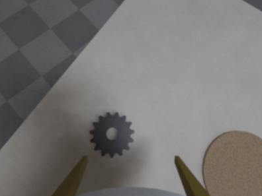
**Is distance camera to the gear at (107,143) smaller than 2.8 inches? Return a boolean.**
false

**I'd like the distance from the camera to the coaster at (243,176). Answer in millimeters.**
~178 millimeters

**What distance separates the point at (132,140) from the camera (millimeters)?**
~172 millimeters

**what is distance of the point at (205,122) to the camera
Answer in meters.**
~0.192 meters

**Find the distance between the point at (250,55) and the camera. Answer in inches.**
~8.5 inches

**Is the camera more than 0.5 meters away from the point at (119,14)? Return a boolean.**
false

